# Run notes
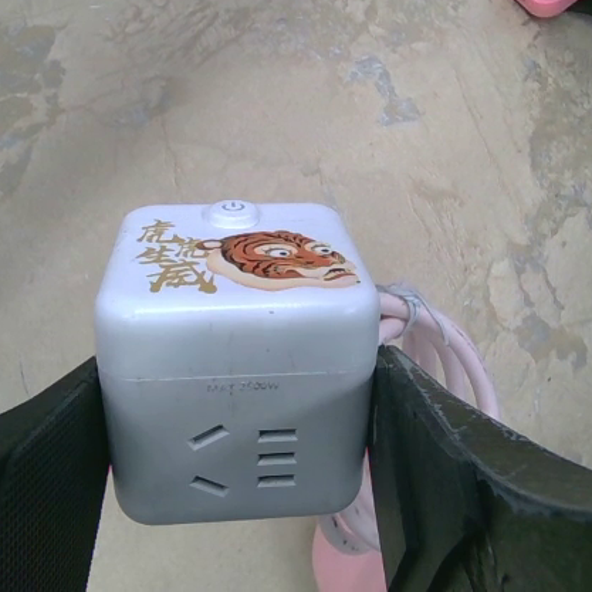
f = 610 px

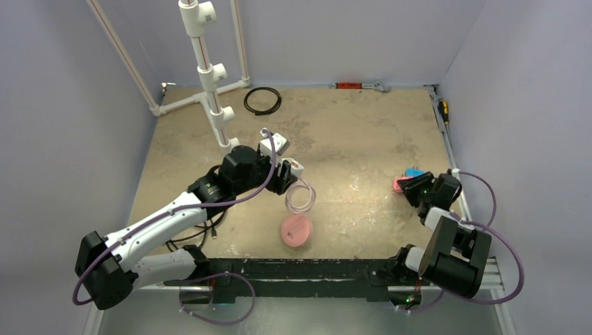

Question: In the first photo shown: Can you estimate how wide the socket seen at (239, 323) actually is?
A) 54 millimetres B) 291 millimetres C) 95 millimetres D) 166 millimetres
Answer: A

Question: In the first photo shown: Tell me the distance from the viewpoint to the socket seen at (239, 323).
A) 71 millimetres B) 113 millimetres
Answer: B

